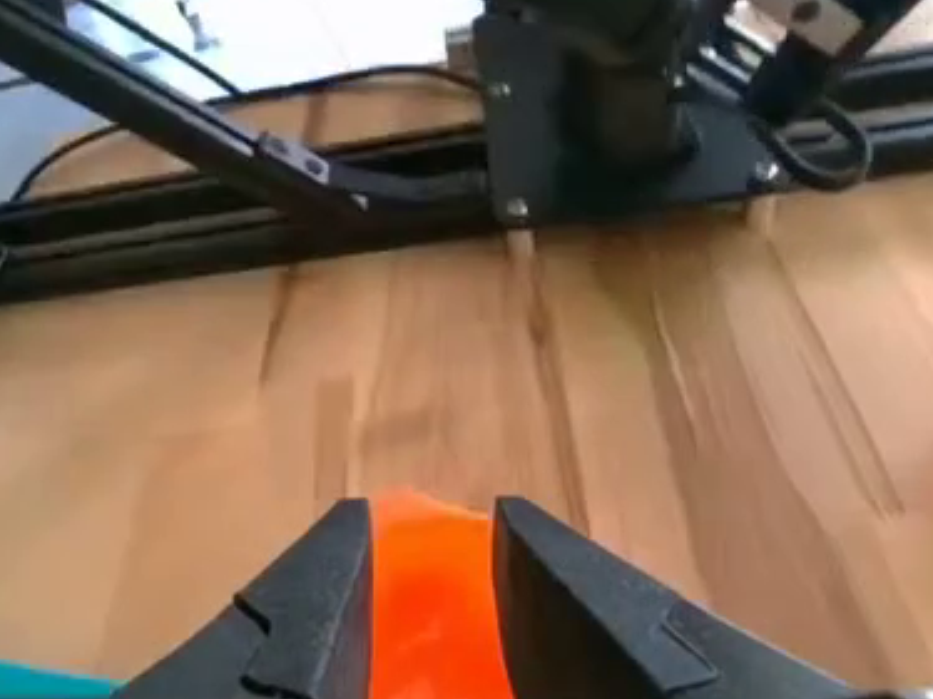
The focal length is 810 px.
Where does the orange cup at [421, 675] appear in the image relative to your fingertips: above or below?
Below.

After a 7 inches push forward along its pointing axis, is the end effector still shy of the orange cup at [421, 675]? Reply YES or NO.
NO.

